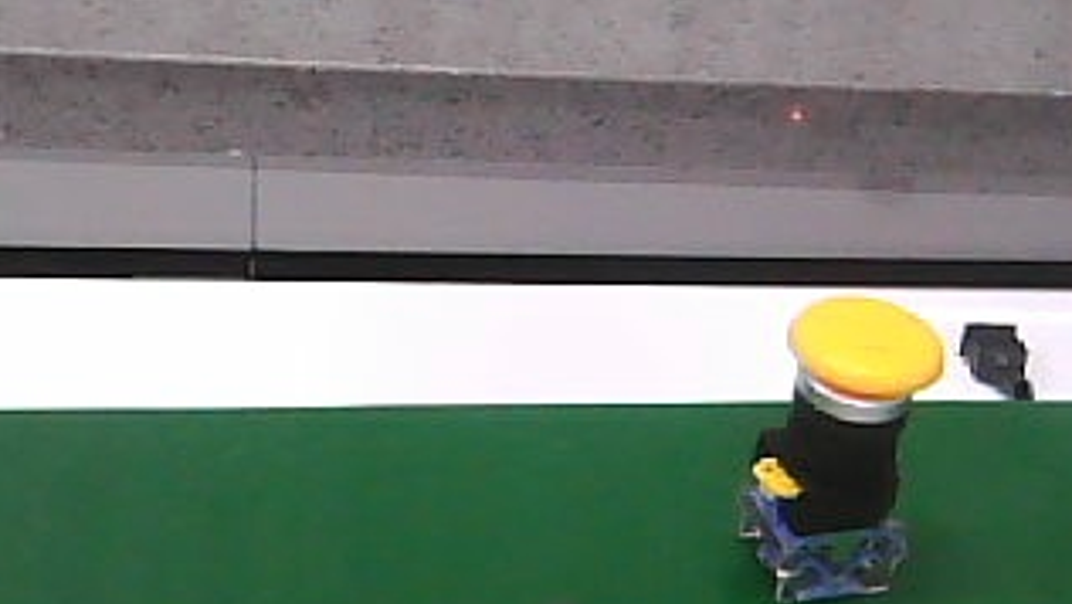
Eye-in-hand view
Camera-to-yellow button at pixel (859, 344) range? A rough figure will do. 0.41 m
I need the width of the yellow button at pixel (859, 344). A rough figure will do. 0.04 m
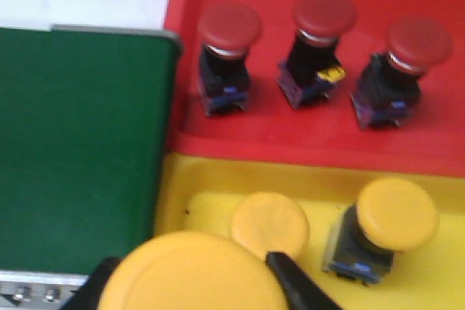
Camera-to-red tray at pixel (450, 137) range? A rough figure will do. 0.34 m
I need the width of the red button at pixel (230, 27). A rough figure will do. 0.04 m
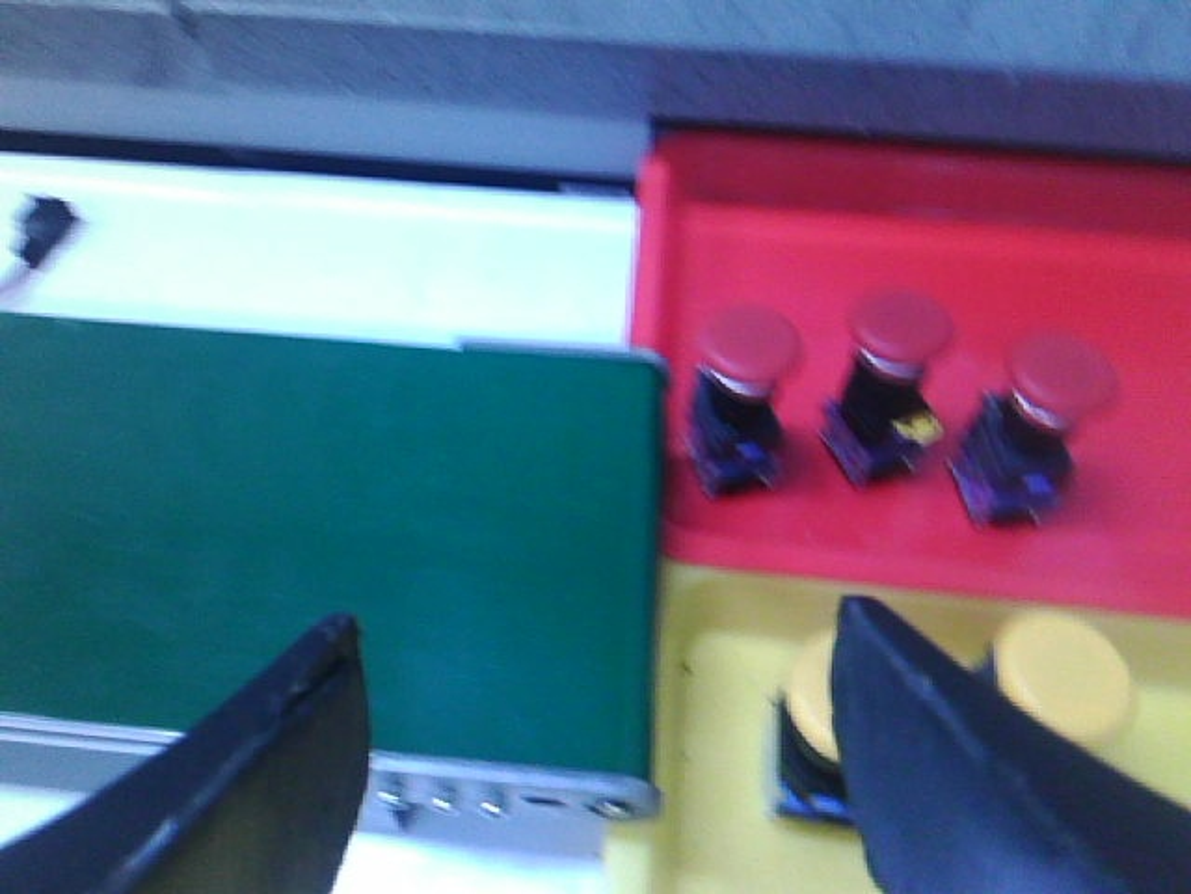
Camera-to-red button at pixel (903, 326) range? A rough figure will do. 0.34 m
